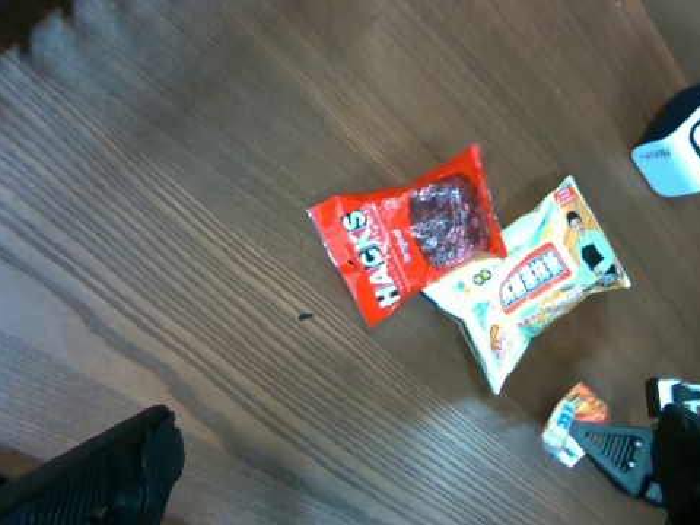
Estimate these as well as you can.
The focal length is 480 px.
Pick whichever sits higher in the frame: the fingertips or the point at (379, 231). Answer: The point at (379, 231)
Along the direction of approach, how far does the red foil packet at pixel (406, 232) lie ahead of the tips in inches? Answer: 12.2 inches
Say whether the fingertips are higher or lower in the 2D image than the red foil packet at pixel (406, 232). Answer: Lower
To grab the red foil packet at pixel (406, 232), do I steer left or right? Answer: Left
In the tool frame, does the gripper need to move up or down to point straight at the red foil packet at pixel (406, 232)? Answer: Down
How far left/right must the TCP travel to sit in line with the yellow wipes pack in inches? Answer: 3.4 inches to the right
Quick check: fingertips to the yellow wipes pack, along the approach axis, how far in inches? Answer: 13.3 inches
